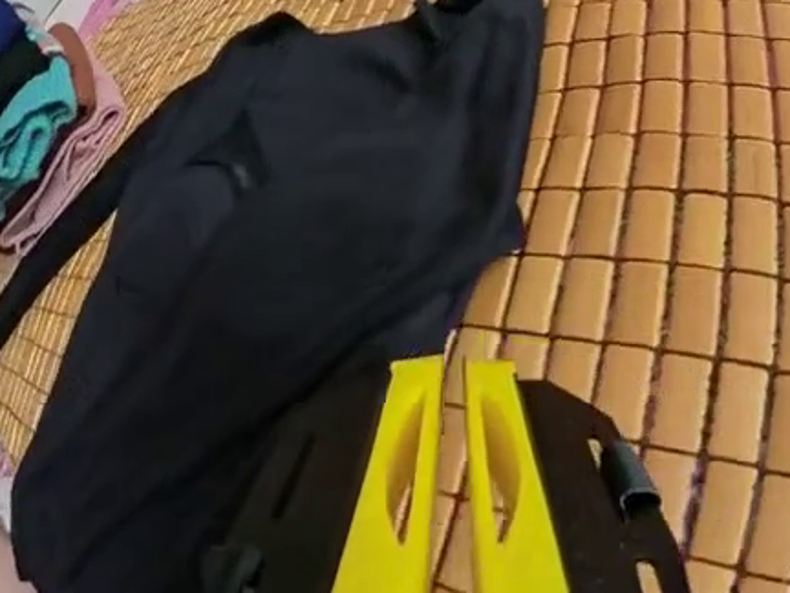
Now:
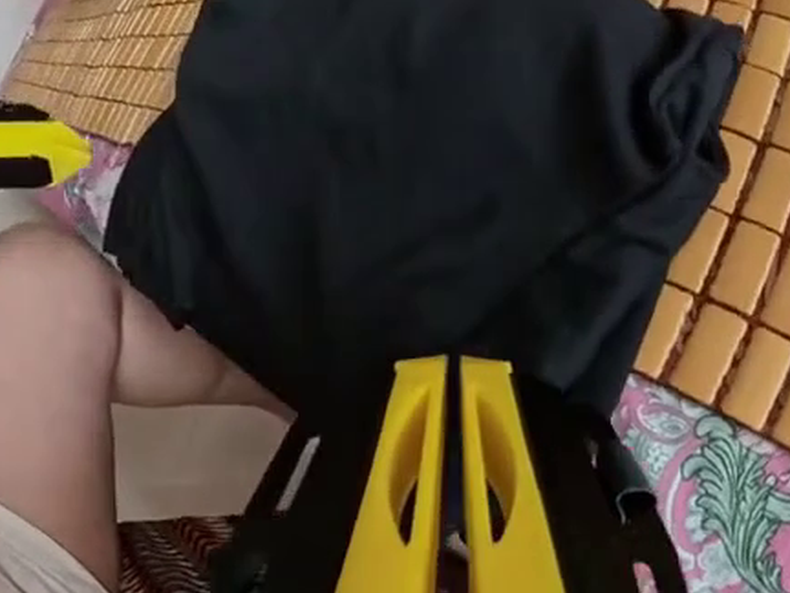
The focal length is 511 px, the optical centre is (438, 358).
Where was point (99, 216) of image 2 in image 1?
[4, 518]
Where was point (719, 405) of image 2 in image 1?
out of view
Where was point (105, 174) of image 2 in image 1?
[0, 482]
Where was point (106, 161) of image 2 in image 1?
[0, 469]
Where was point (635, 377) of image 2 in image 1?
out of view
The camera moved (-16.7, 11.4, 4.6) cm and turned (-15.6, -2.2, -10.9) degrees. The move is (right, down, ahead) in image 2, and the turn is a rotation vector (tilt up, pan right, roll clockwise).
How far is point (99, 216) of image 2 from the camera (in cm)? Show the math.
In image 1: (4, 518)
Lens distortion: too large to triangulate
Depth by eye ≈ 48.0 cm
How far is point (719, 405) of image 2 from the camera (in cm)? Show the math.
In image 1: out of view, so can't triangulate
Depth by eye ≈ 22.7 cm
